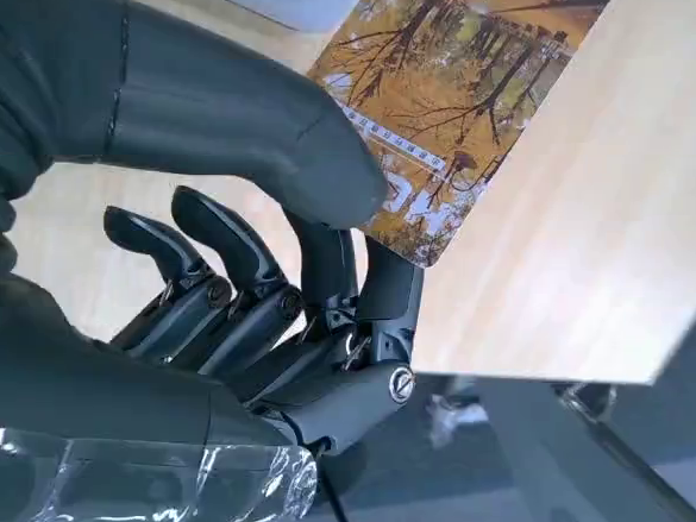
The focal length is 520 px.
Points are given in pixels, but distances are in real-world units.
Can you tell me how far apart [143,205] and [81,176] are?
0.088 feet

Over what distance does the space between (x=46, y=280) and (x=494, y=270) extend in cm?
25.6

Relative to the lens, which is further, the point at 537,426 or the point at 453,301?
the point at 537,426

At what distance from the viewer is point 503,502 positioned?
2.030 metres

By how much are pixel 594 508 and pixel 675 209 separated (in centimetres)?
98.0

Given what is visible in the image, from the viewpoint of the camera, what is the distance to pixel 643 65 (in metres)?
0.310

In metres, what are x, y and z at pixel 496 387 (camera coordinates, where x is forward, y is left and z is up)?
(1.514, -0.447, -0.379)

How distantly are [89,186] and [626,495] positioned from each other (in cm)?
133.5

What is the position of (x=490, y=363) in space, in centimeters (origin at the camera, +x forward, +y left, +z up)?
(38.3, -10.8, -7.8)

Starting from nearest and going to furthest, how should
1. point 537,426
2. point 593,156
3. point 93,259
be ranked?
point 93,259 → point 593,156 → point 537,426

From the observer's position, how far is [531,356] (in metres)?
0.398

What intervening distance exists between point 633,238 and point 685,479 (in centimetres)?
306.2

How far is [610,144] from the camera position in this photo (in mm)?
330

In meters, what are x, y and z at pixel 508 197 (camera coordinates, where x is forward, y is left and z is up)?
(0.318, -0.100, 0.039)

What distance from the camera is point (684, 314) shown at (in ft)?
1.509

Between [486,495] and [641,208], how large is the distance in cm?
187.0

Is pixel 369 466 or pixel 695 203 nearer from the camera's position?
pixel 695 203

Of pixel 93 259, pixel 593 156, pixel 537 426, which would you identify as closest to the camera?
pixel 93 259

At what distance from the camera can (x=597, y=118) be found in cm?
31.6

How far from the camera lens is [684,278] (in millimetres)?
433

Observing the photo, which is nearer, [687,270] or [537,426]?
[687,270]

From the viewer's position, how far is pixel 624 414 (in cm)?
208.6

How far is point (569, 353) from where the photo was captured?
1.366 feet
